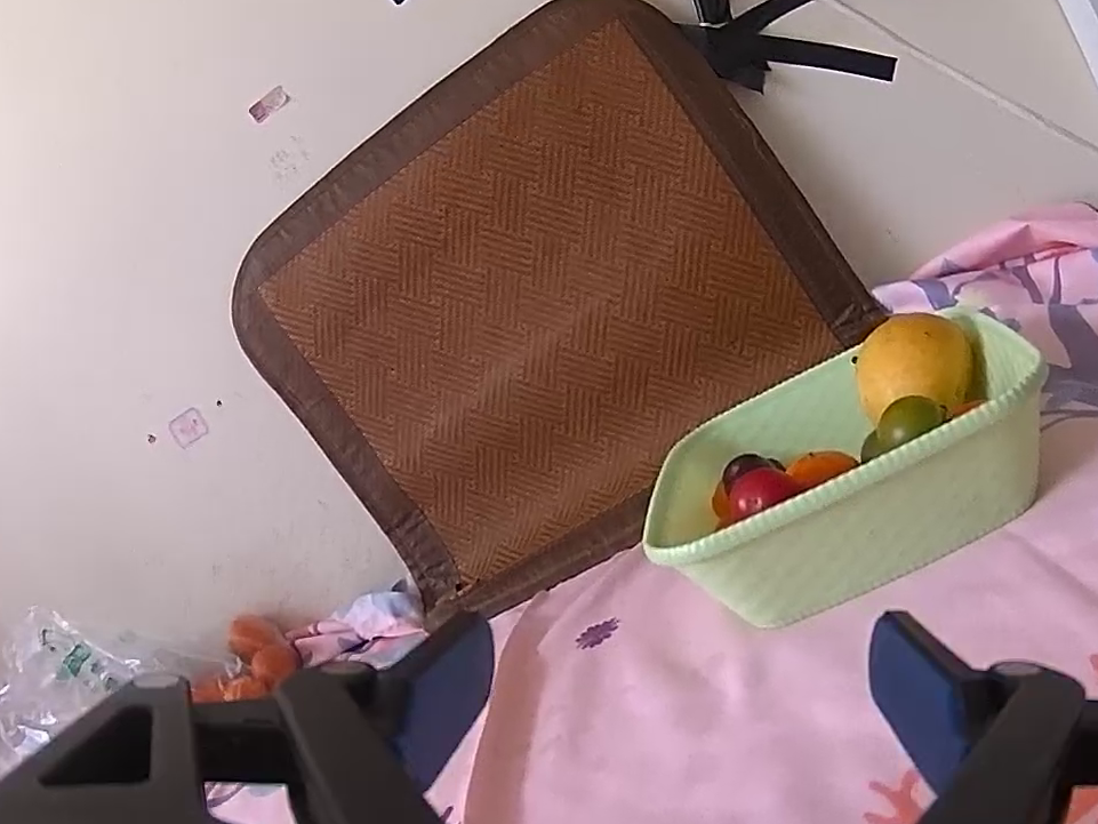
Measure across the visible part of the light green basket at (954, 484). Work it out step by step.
True span: about 15.6 cm
Edge pixels: (663, 565), (1043, 382)
Span in pixels = sqrt((1043 - 663)^2 + (565 - 382)^2) = 422 px
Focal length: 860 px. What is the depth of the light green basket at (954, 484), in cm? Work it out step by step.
Depth = focal length * true span / span in pixels = 860 * 15.6 / 422 = 31.8 cm
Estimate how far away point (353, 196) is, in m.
0.558
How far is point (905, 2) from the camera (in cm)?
55.0
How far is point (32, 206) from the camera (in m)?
0.555
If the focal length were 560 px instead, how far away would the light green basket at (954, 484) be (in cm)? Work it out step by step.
Depth = focal length * true span / span in pixels = 560 * 15.6 / 422 = 20.7 cm
